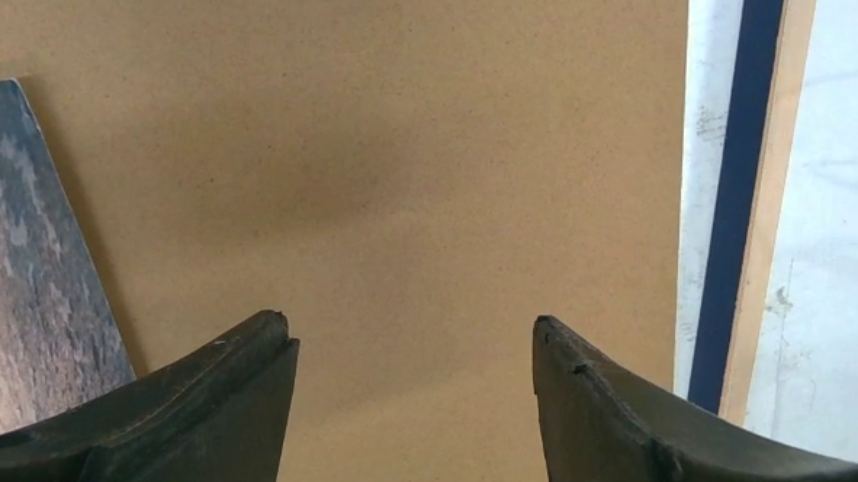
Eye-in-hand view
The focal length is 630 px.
- the brown board at x=354, y=86 horizontal side vs hand: Left.
- end effector approach distance the brown board at x=354, y=86: 8.7 centimetres.
